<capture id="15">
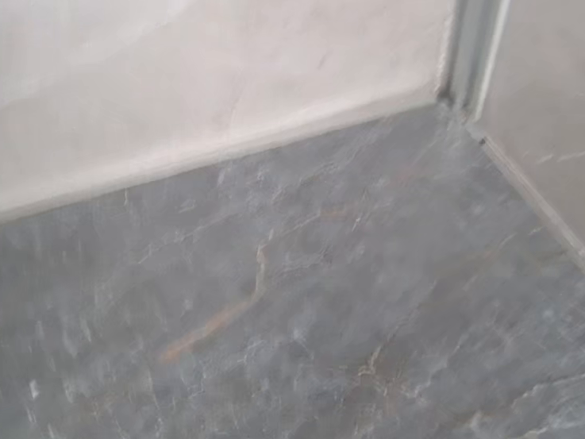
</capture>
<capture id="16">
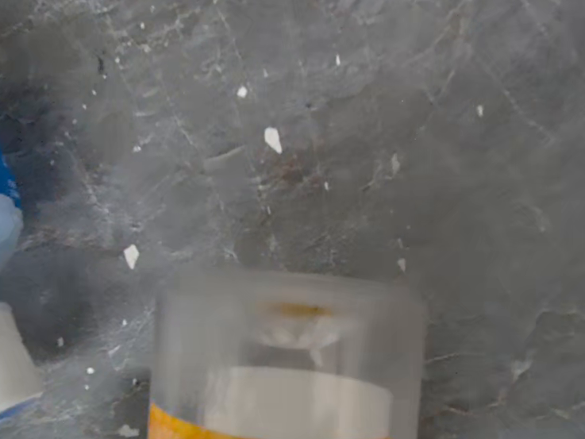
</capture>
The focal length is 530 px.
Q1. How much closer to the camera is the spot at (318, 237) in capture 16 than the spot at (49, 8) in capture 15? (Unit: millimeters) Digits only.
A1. 242

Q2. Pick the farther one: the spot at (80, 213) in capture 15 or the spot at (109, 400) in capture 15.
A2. spot at (80, 213) in capture 15

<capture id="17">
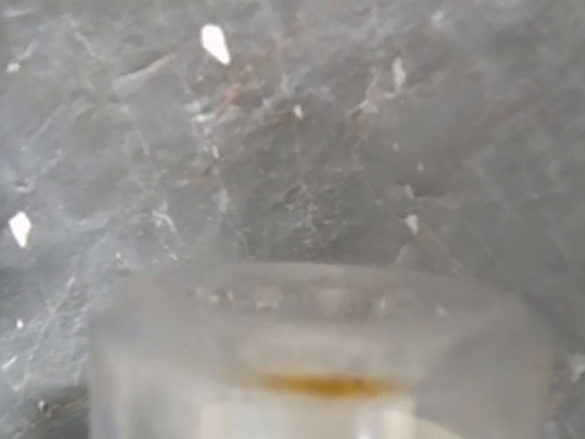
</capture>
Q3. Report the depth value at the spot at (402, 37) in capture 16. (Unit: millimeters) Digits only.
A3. 145

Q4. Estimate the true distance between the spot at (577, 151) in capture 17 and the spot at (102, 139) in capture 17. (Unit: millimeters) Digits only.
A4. 86

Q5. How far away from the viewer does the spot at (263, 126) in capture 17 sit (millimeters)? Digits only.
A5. 101

